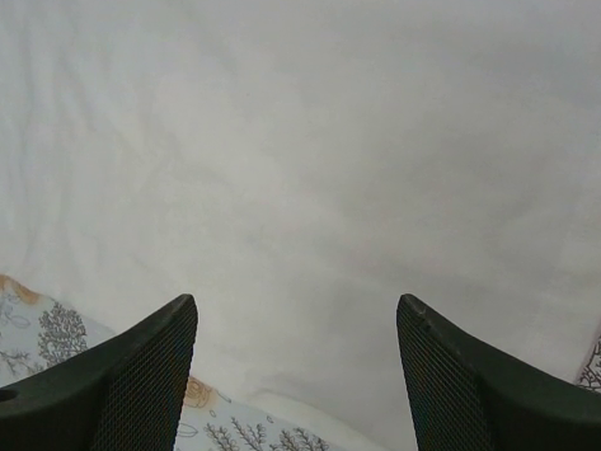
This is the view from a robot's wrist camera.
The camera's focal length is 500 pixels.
Pixel 94,391 sits 8 centimeters from the camera.
The actual distance between pixel 431,385 and pixel 94,391 is close to 7 centimeters.
The photo places pixel 296,263 at a depth of 24 centimeters.
Along the camera's viewing axis, pixel 281,226 is 24 centimeters out.
Weighing pixel 425,100 against pixel 426,322 for camera distance, the nearer is pixel 426,322.
Pixel 122,397 has a depth from the camera of 9 centimeters.
The scene depth at pixel 431,385 is 11 centimeters.
